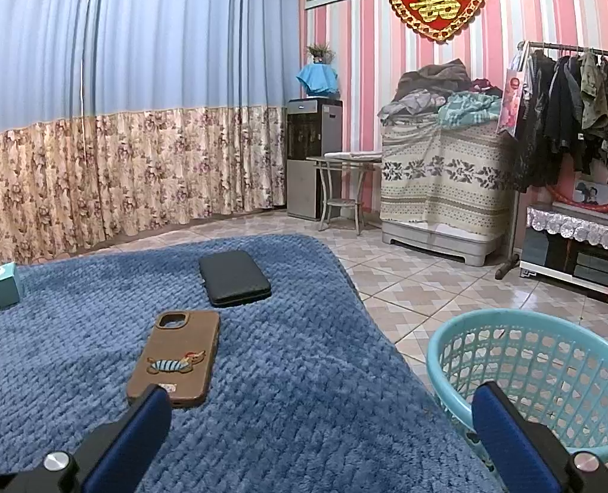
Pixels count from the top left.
> Looking at this photo, what's the depth of point (x=491, y=47)?
A) 46 cm
B) 96 cm
C) 22 cm
D) 201 cm
D)
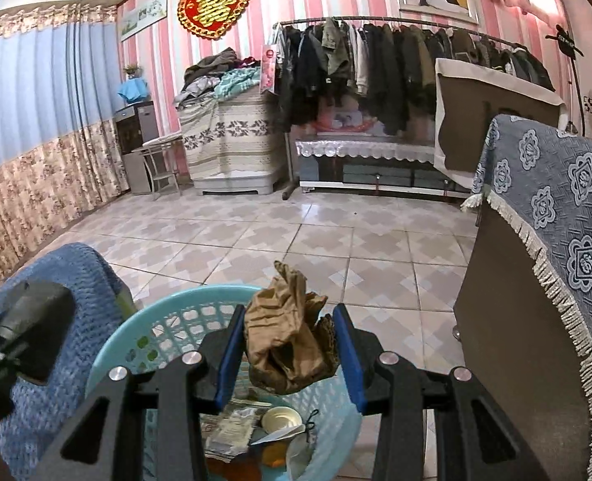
> Looking at this photo, what's the depth of point (x=201, y=158)?
A) 193 cm
B) 424 cm
C) 932 cm
A)
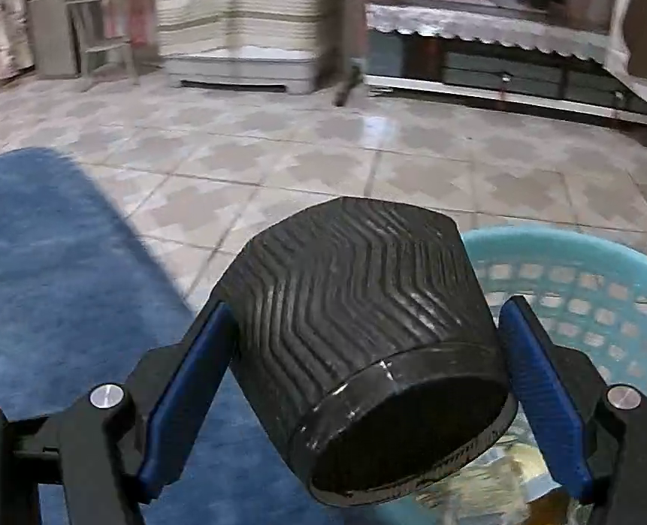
> Looking at this photo, what's the depth of point (x=421, y=16)?
A) 274 cm
B) 452 cm
C) 166 cm
C)
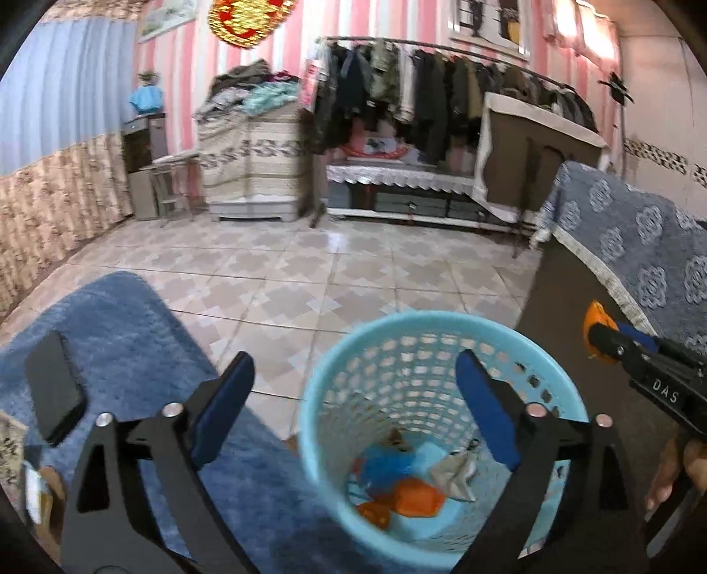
> Looking at this photo, what's the depth of point (x=209, y=216)?
A) 96 cm
B) 205 cm
B)
